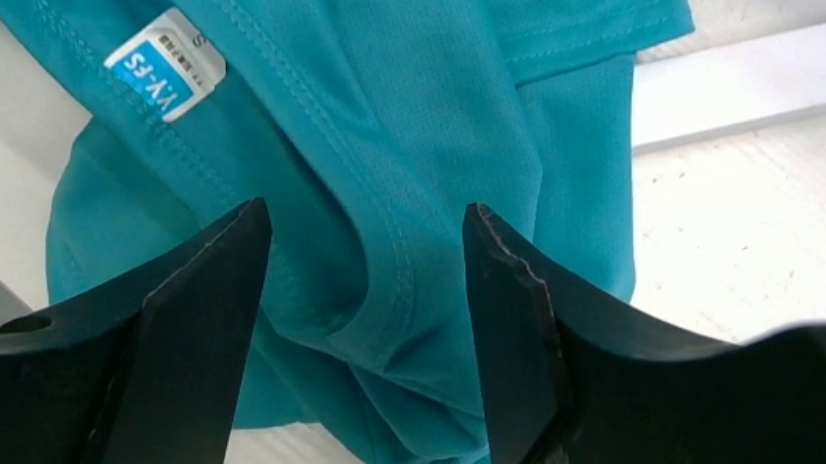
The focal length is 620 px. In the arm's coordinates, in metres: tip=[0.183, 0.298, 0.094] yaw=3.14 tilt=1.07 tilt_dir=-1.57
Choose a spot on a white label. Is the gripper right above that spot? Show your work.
White label: pixel (168, 63)
Going straight down, the gripper lands at: (366, 220)
Gap right in the image ~ -0.059 m
Gap up in the image ~ 0.045 m
Image right, in the arm's axes = (cos(yaw), sin(yaw)) = (cos(3.14), sin(3.14)) = (-1.000, 0.002)
Image up, in the arm's axes = (-sin(yaw), cos(yaw)) = (-0.002, -1.000)
Move = gap right * image right + gap up * image up = -0.059 * (-1.000, 0.002) + 0.045 * (-0.002, -1.000) = (0.059, -0.045) m
Target = tip + move = (0.183, 0.298) + (0.059, -0.045) = (0.242, 0.253) m
Distance to move = sqrt(0.059**2 + (-0.045)**2) = 0.074 m
Lined up (within 0.02 m)? 0.074 >= 0.02, so no
